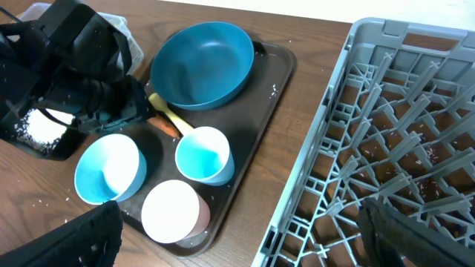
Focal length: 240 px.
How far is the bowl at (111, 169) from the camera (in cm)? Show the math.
True span ~ 12.2 cm
Edge pixels: (76, 169), (145, 169)
Span in pixels = 145 - 76 = 69 px
Depth = focal length * true span / span in pixels = 240 * 12.2 / 69 = 42.4 cm
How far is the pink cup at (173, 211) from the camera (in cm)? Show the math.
True span ~ 7.6 cm
Edge pixels: (164, 181), (182, 238)
Span in pixels = sqrt((182 - 164)**2 + (238 - 181)**2) = 60 px
Depth = focal length * true span / span in pixels = 240 * 7.6 / 60 = 30.4 cm
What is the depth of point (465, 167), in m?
0.32
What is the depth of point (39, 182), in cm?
47.6
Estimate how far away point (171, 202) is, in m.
0.31
